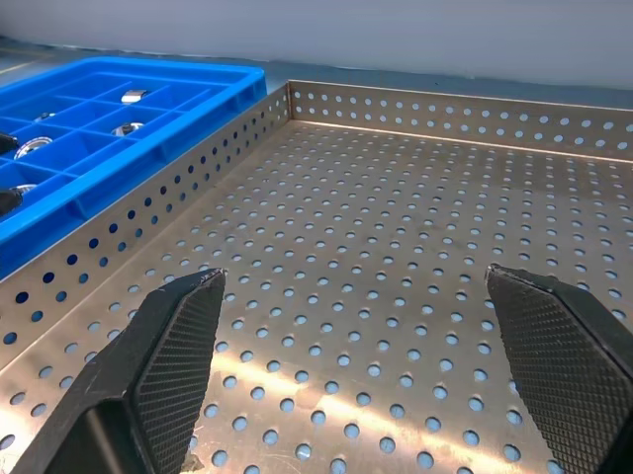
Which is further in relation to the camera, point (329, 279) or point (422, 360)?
point (329, 279)

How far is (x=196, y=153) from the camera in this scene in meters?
0.320

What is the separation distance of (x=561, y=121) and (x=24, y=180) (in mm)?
470

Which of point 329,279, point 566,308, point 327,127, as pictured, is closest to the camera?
point 566,308

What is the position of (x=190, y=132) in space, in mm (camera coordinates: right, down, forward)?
(-104, -89, 335)

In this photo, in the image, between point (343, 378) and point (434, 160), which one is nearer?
point (343, 378)

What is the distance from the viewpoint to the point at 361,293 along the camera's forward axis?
241 millimetres

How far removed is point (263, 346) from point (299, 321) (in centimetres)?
2.6

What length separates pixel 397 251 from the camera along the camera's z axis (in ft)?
0.892

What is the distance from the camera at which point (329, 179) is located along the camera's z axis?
0.356 metres

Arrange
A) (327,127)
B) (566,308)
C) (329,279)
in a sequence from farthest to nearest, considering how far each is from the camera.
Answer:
(327,127) → (329,279) → (566,308)

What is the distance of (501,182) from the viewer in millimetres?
334

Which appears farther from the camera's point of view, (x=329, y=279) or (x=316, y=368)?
(x=329, y=279)

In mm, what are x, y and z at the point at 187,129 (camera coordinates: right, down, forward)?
(-105, -90, 329)

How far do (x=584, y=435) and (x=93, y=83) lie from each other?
61.7 centimetres

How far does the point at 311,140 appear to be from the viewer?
41.4 cm

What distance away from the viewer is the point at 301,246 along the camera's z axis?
0.281m

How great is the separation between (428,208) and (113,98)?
1.345 ft

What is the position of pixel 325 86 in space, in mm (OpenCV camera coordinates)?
(15, -160, 415)

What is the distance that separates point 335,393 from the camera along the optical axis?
0.622 feet

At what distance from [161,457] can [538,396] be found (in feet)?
0.241

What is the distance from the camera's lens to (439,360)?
0.661ft

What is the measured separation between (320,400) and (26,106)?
0.487 metres
